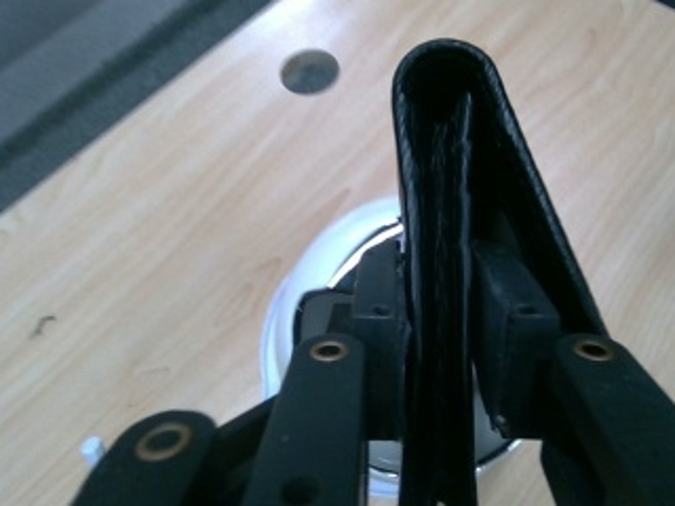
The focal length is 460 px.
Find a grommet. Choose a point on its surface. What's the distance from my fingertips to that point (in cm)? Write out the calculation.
Where the fingertips would meet: pixel (427, 283), depth ~ 11.4 cm
Grommet: pixel (311, 70), depth ~ 37.9 cm
Ahead = object depth - fingertip depth = 37.9 - 11.4 = 26.5 cm
Right of the fingertips ~ -7.4 cm
Down from the fingertips ~ -15.9 cm
Total distance = sqrt(ahead**2 + right**2 + down**2) = sqrt(26.5**2 + (-7.4)**2 + (-15.9)**2) = 31.8 cm
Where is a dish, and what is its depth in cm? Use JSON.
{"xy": [290, 306], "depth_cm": 19.1}
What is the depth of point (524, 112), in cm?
35.5
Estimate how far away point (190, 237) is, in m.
0.325
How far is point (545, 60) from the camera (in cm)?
37.5
